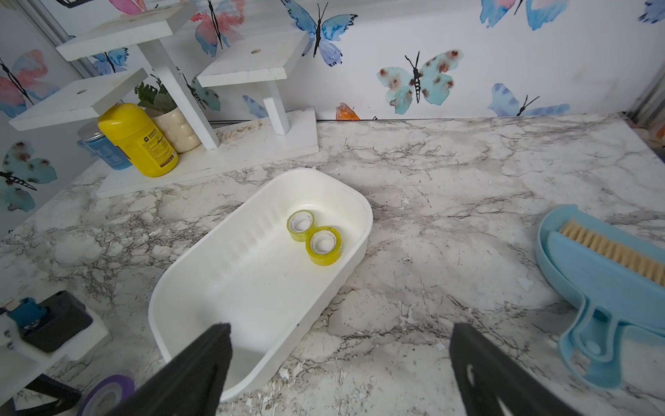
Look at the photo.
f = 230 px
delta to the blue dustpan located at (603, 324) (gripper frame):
23.7 centimeters to the right; 9.0 centimeters down; 7.9 centimeters forward
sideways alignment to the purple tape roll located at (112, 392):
24.0 centimeters to the left
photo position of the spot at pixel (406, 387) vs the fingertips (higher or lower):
lower
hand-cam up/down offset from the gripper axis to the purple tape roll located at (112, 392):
18.9 centimeters down
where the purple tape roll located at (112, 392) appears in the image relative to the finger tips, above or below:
below
